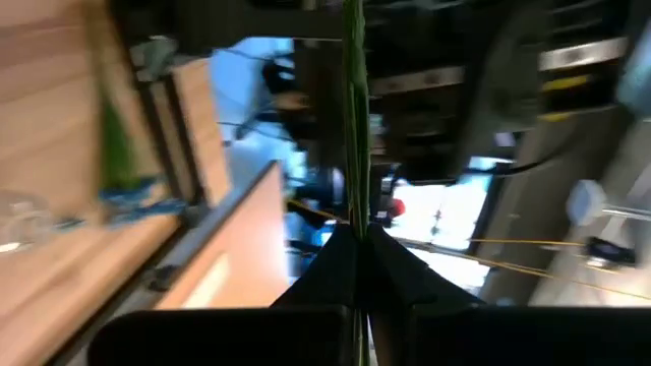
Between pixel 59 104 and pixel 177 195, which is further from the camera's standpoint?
pixel 177 195

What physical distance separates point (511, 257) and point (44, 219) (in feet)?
14.675

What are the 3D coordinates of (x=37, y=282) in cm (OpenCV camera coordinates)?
(-36.3, 12.1, 40.2)

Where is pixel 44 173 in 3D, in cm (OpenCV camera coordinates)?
(-34.4, -1.2, 39.0)

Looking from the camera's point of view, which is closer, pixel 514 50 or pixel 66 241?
pixel 514 50

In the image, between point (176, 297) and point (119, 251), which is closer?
point (119, 251)

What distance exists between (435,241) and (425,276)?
4413 mm

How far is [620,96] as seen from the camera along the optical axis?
0.151 metres

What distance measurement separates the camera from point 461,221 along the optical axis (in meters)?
4.041

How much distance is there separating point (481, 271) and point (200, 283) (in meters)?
4.127

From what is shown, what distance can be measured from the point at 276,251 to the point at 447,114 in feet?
3.715

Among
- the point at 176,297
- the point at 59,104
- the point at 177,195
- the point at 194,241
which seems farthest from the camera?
the point at 194,241

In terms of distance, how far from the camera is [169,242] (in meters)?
0.626

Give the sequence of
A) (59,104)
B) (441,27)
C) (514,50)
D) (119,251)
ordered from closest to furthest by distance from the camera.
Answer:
(514,50)
(441,27)
(59,104)
(119,251)

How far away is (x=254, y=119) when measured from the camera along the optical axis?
2707 millimetres

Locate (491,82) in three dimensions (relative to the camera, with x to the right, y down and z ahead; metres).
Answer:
(0.071, -0.045, 0.147)

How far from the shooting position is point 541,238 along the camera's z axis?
3.800 m

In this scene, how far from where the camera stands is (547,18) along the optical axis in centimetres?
13.2

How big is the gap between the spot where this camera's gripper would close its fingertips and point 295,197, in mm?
3290

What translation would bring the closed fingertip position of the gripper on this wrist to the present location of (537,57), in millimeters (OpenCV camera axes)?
(76, -72, 30)

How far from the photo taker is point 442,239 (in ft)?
13.774

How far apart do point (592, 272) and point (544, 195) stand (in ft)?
2.944

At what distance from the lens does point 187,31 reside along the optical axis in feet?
1.384

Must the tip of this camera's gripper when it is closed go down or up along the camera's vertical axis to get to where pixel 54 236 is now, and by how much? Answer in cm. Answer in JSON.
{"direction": "down", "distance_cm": 4.8}

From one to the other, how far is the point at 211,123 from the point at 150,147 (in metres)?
0.168

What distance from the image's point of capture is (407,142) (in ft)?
0.690

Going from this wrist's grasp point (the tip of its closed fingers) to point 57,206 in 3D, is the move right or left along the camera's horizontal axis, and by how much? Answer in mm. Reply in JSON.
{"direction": "left", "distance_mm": 356}
